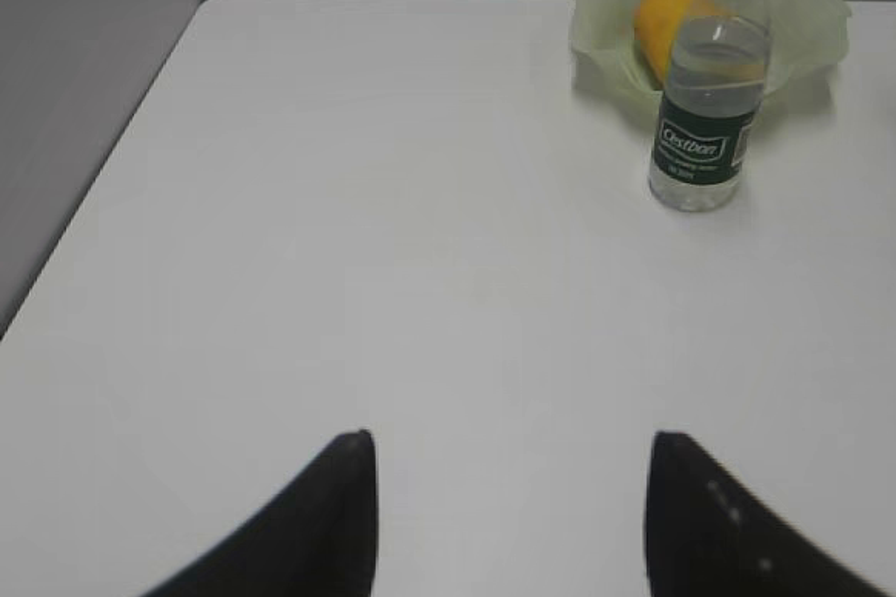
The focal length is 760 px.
Prompt: lateral/vertical alignment correction for the bottle located at (719, 53)
Response: right 12.2 cm and up 4.0 cm

Prompt: What is the remaining forward travel for the fingers to reach the bottle located at (719, 53)?
Response: 34.0 cm

